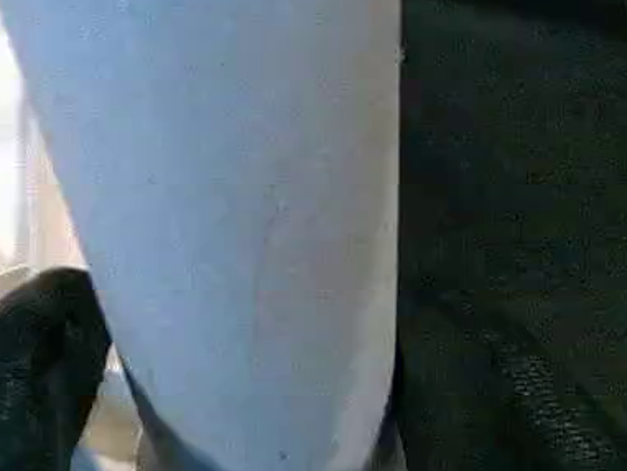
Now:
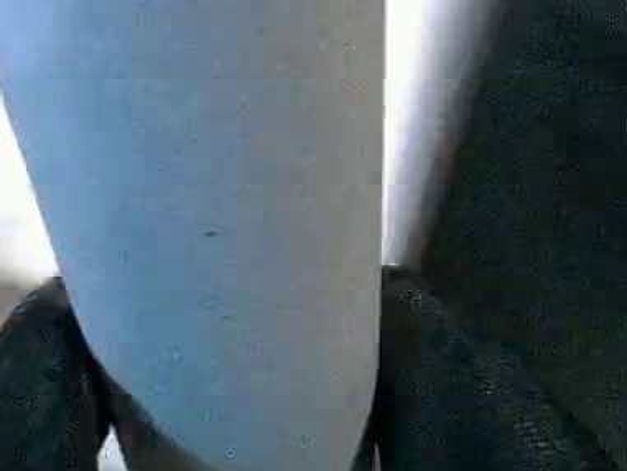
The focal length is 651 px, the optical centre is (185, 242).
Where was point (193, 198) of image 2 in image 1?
moved
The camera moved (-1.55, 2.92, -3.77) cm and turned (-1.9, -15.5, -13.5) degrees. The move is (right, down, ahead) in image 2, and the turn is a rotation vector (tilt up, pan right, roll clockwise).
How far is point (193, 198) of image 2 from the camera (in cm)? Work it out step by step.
Match in image 1: it moved, so can't triangulate
Depth by eye ≈ 6.2 cm
